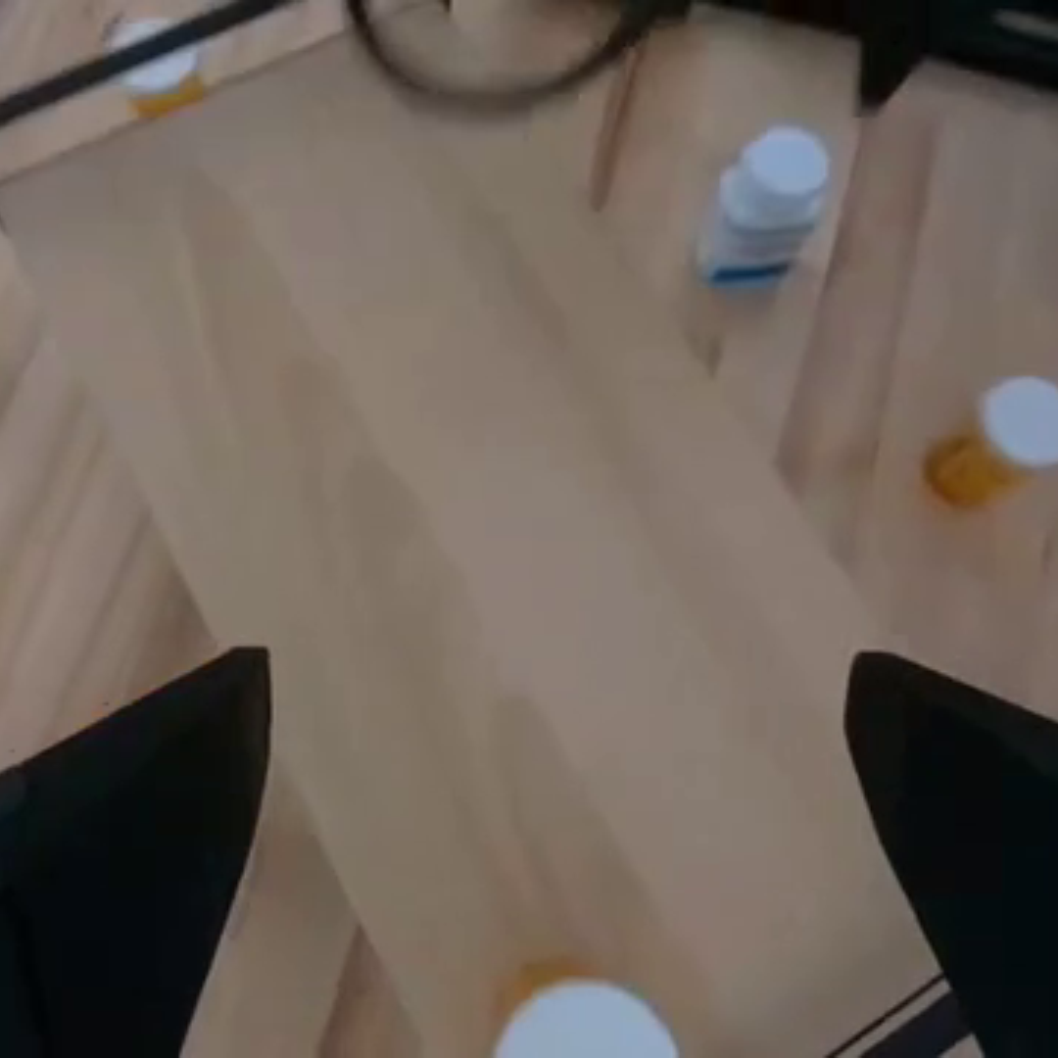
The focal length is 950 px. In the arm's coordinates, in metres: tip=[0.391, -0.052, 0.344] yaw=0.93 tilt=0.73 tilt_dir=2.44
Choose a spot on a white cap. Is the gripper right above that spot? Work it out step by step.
White cap: at (1030, 412)
Going straight down, the gripper lands at: (492, 838)
Offset right in the picture ≈ 0.250 m
Offset up in the picture ≈ 0.190 m
Picture right, in the arm's axes = (cos(yaw), sin(yaw)) = (cos(0.93), sin(0.93)) = (0.598, 0.802)
Picture up, in the arm's axes = (-sin(yaw), cos(yaw)) = (-0.802, 0.598)
Move = offset right * picture right + offset up * picture up = 0.250 * (0.598, 0.802) + 0.190 * (-0.802, 0.598) = (-0.003, 0.314) m
Goal = tip + move = (0.391, -0.052) + (-0.003, 0.314) = (0.388, 0.262) m
Distance to move = sqrt((-0.003)^2 + 0.314^2) = 0.314 m
Lined up (within 0.02 m)? 0.314 >= 0.02, so no
